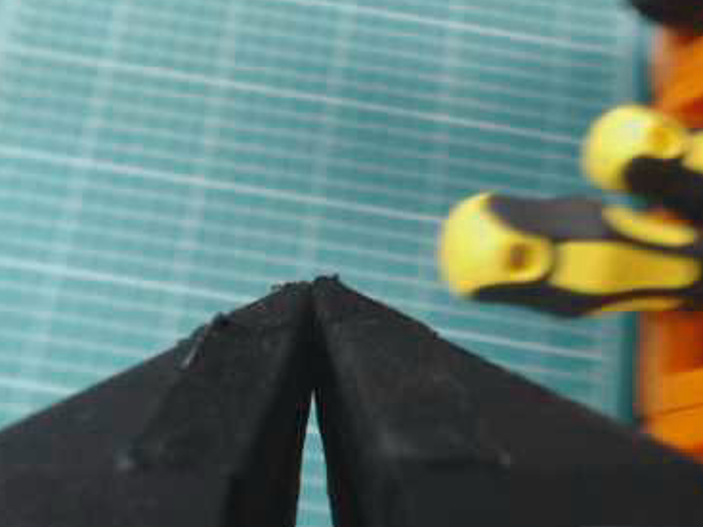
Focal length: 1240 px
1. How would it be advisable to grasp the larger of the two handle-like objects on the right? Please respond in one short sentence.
It would be advisable to close the jaws across its narrower width, taking care not to disturb the similar object beside it.
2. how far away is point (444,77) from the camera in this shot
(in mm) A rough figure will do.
533 millimeters
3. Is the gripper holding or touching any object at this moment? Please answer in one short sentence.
The gripper does not appear to be holding anything.
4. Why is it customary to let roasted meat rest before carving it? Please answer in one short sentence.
Resting helps the meat retain its juices when it is carved.
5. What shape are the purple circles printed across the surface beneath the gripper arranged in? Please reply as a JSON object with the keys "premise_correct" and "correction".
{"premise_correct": false, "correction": "The surface is marked with pale grid lines rather than purple circles."}
